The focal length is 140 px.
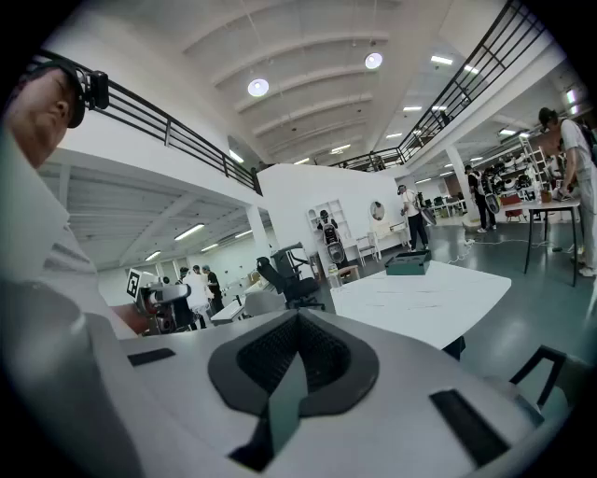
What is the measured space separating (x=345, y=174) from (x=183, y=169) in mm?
3716

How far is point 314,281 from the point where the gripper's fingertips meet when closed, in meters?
2.200

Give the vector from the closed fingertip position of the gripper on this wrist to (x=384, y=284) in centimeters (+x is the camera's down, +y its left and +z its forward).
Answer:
(19.3, -49.2, 60.4)

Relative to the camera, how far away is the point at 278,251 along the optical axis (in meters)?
2.838

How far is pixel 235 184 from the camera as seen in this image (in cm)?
270.4

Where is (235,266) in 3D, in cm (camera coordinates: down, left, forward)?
(123.2, 301.8, 635.4)

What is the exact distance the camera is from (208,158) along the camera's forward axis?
90.69 inches

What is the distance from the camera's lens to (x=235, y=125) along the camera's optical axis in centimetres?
366.6

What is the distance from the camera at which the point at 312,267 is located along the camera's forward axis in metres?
3.332

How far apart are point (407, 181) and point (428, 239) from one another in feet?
12.592

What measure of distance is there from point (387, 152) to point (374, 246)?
7.578m

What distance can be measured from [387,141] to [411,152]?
11.484 feet

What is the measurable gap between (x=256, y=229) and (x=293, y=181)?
177.9 cm

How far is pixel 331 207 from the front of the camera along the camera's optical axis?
369.0 cm

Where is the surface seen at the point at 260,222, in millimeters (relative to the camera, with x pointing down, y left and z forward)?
(-441, 935, 3378)

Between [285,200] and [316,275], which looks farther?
[285,200]

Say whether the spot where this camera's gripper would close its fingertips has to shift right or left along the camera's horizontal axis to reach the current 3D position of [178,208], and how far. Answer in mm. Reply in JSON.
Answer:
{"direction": "left", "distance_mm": 2162}

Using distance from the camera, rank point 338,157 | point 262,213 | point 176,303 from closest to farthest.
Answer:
point 176,303 < point 262,213 < point 338,157

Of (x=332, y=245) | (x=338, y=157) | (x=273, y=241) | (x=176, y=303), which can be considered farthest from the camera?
(x=338, y=157)

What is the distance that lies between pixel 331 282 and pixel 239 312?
1593 millimetres

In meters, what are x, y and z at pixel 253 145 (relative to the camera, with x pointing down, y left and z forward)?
(-3.769, 1.801, 4.826)

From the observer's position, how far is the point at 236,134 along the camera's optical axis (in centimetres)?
364.4

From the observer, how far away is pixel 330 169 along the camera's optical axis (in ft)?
12.168

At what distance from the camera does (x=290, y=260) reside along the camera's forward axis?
109.16 inches

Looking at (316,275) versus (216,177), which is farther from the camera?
(316,275)

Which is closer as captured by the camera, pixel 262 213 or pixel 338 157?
pixel 262 213

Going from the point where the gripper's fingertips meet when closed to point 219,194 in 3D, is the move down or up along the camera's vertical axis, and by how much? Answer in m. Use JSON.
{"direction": "up", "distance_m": 0.842}
